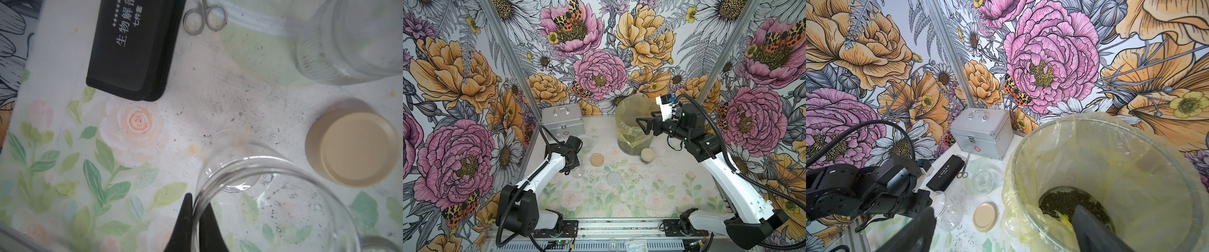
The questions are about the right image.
Measured left/right from the fingertips, the yellow bag near x=1013, y=218 sits 1.3 cm to the right.
Along the tool axis, the yellow bag near x=1013, y=218 sits beyond the tool tip by 7.6 cm.
Aligning the fingers with the yellow bag near x=1013, y=218, as seen in the wrist camera, takes a vertical move of 11.9 cm down.
